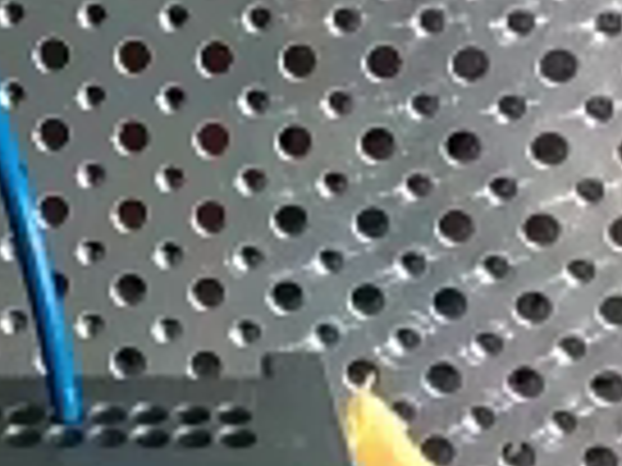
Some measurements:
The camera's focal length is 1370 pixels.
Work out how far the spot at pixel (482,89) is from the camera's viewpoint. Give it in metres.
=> 0.340
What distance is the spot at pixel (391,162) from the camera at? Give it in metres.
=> 0.345
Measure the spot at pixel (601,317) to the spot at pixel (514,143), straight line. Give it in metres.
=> 0.050
